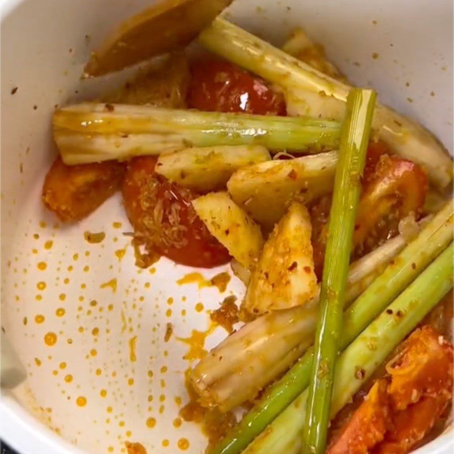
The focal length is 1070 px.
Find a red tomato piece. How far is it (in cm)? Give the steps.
Location: (375, 202)
Edges: (314, 259), (416, 164)
Size in the image = sqrt((416 - 314)^2 + (259 - 164)^2) = 139 px
Physical size ≈ 5.2 cm
Distance = focal length * physical size / size in the image = 1070 * 5.2 / 139 = 40.0 cm
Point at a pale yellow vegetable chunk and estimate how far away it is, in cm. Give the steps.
Location: (284, 267)
Edges: (268, 311), (305, 206)
Size in the image = sqrt((305 - 268)^2 + (311 - 206)^2) = 111 px
Physical size ≈ 3.9 cm
Distance = focal length * physical size / size in the image = 1070 * 3.9 / 111 = 37.6 cm
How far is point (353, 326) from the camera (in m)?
0.380
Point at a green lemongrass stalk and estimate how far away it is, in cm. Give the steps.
Location: (177, 132)
Edges: (55, 132), (339, 132)
Size in the image = 339 - 55 = 284 px
Physical size ≈ 10.7 cm
Distance = focal length * physical size / size in the image = 1070 * 10.7 / 284 = 40.3 cm
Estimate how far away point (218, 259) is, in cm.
42.4
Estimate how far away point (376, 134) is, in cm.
40.7
